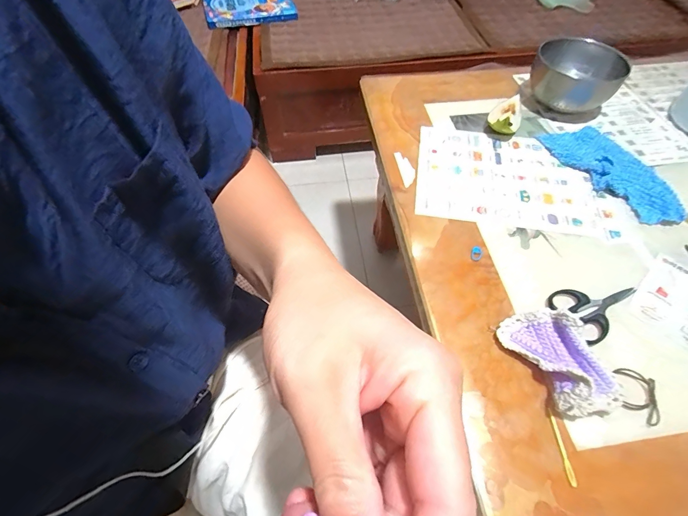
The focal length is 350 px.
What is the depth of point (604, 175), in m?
0.543
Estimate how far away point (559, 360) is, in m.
0.350
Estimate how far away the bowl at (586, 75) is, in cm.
64.6
